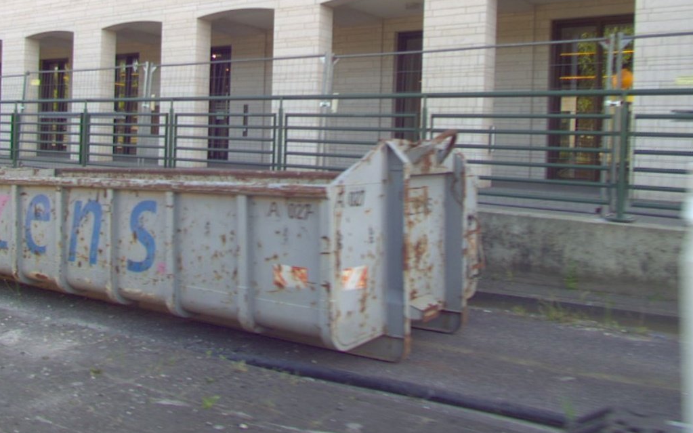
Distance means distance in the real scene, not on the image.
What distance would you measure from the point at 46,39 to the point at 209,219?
18.2 meters

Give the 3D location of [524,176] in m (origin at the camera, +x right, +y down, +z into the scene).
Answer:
(1.79, -0.41, 7.24)

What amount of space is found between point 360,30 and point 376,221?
13.1 meters

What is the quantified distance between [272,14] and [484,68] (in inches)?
236

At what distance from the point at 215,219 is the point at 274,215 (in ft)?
1.68

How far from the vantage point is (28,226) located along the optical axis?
6.16 meters

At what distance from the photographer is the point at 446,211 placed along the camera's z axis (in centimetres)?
559

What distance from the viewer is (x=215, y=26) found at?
1756 cm

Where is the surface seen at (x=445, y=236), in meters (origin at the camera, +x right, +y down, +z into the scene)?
(0.76, 0.14, 5.55)

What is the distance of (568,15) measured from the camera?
47.7 feet

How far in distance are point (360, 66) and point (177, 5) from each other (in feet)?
15.9

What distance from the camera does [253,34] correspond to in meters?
18.4

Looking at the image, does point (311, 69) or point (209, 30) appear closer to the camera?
point (311, 69)

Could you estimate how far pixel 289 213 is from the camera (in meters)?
4.52

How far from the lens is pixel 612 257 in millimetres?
6746

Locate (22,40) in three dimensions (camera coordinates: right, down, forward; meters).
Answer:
(-10.00, -5.25, 19.39)

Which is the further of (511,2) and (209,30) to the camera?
(209,30)

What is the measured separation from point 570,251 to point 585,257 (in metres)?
0.15

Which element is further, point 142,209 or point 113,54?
point 113,54

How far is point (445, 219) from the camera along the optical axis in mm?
5547

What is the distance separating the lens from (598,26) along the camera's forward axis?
50.4ft

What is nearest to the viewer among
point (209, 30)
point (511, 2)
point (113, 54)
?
point (511, 2)

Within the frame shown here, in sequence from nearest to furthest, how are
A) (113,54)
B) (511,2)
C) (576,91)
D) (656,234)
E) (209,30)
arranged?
(656,234), (576,91), (511,2), (209,30), (113,54)
